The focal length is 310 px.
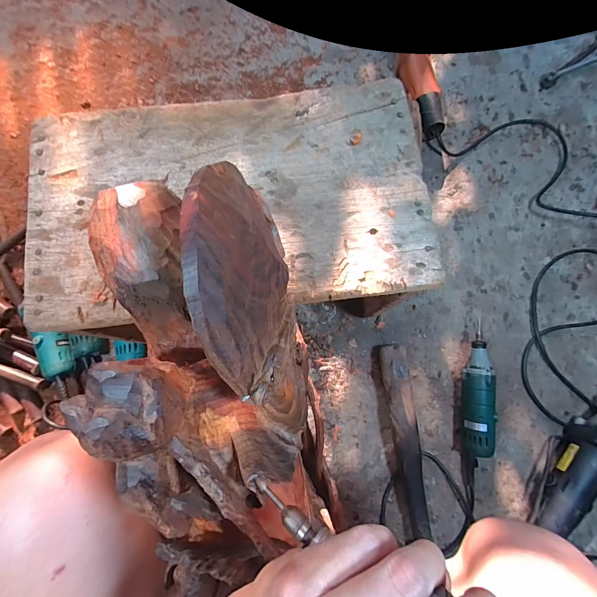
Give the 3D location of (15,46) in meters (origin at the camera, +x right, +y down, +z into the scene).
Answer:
(-0.651, -0.580, 0.718)

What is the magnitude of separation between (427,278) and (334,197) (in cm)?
12.7

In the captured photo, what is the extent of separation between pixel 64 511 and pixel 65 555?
0.088ft

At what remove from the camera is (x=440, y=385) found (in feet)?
1.926

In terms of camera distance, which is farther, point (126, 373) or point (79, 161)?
point (79, 161)

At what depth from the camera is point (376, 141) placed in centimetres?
33.9

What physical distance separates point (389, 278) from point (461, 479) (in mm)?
474

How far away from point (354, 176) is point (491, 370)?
0.422m

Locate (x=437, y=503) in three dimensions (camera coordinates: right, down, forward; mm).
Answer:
(250, 371, 564)

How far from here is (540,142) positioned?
25.46 inches

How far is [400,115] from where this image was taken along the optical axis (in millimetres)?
343

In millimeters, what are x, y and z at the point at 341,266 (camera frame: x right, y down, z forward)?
(43, -32, 315)

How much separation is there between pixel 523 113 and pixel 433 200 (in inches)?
10.72

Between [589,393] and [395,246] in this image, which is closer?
[395,246]

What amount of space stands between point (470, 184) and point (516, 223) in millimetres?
120

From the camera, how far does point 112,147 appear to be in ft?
1.121

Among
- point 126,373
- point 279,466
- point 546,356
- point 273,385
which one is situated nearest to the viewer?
point 126,373

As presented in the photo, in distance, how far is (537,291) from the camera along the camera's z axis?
0.600 m

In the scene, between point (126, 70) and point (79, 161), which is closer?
point (79, 161)

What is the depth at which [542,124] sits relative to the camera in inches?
25.59

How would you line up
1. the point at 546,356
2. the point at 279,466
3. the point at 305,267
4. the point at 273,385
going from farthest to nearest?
the point at 546,356 → the point at 305,267 → the point at 279,466 → the point at 273,385

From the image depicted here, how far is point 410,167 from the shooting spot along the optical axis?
33.2 cm

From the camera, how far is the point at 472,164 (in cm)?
64.7
